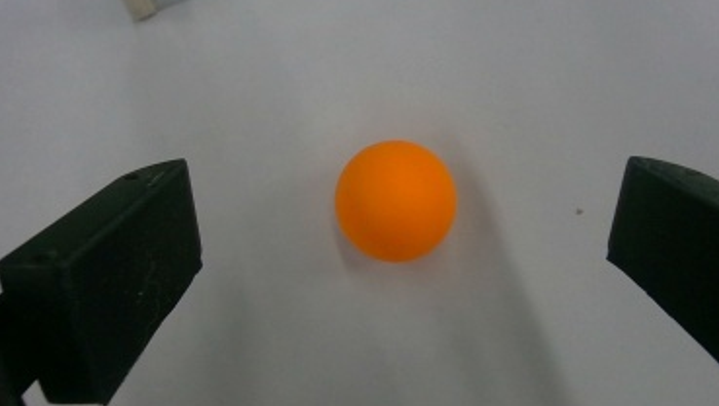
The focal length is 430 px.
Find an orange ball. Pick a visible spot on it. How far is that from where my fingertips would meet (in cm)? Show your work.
Where the fingertips would meet: pixel (406, 206), depth: about 11.2 cm
Orange ball: pixel (396, 196), depth: about 13.0 cm
Forward = object depth - fingertip depth = 13.0 - 11.2 = 1.8 cm
Right of the fingertips: about -0.2 cm
Down from the fingertips: about -0.2 cm
Straight-line distance = sqrt(forward^2 + right^2 + down^2) = sqrt(1.8^2 + (-0.2)^2 + (-0.2)^2) = 1.8 cm
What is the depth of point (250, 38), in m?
0.184
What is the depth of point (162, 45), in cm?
18.5
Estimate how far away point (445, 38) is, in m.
0.177
